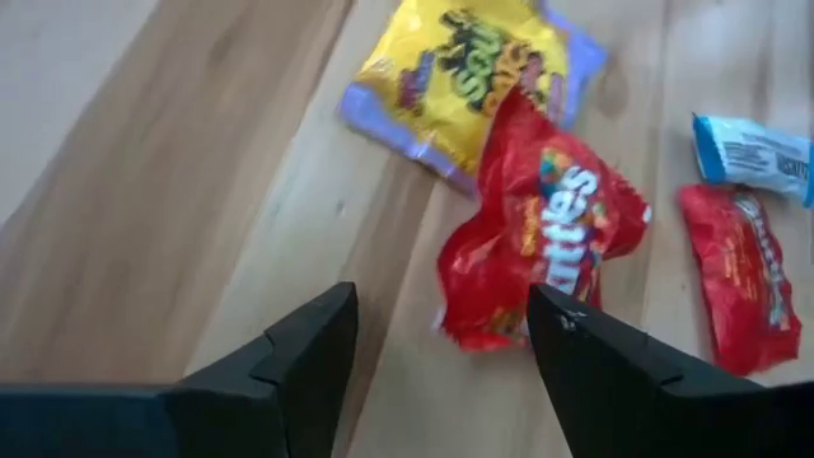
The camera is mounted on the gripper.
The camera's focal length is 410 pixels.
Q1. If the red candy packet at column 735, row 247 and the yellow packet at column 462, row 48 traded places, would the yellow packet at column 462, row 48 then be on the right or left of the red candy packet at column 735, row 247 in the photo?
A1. right

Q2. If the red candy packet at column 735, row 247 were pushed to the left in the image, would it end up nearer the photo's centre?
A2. yes

